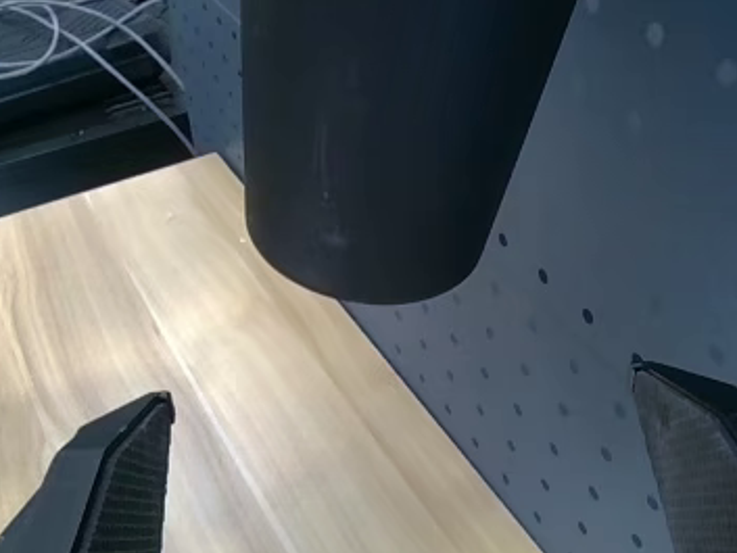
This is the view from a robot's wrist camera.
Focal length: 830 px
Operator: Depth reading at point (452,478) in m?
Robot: 0.385 m
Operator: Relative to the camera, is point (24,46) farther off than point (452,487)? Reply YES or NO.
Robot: YES
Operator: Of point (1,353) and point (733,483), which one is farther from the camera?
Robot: Point (1,353)
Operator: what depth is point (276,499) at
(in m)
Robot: 0.369 m
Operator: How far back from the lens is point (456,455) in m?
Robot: 0.394 m
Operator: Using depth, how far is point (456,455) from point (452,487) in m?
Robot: 0.018 m
